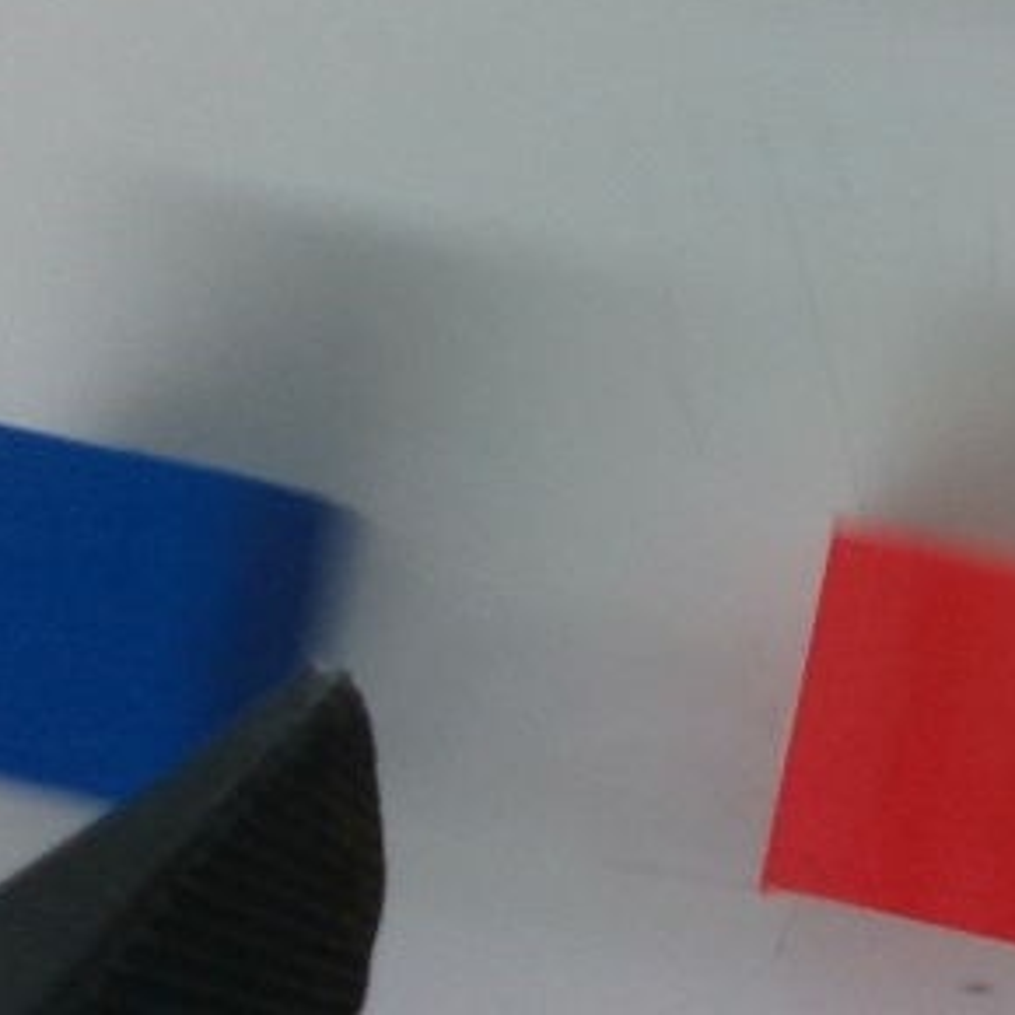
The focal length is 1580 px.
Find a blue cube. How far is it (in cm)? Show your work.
Pixel: (120, 572)
Opposite edges: (65, 785), (139, 454)
Span in the image = √((139 - 65)² + (785 - 454)²) = 339 px
Actual span ≈ 4.3 cm
Distance from the camera = focal length × actual span / span in the image = 1580 × 4.3 / 339 = 20.0 cm
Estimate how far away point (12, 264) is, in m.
0.256
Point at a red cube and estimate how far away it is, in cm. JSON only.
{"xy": [985, 715], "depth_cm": 20.7}
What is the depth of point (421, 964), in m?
0.242
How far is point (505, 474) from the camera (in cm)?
24.9
